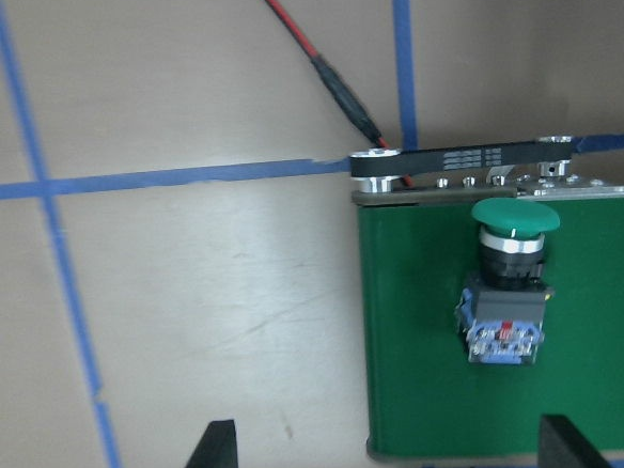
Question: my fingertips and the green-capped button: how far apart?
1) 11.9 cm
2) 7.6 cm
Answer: 1

